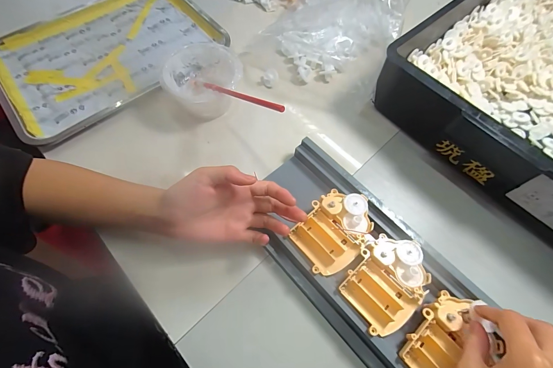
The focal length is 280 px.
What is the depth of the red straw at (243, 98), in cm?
34.2
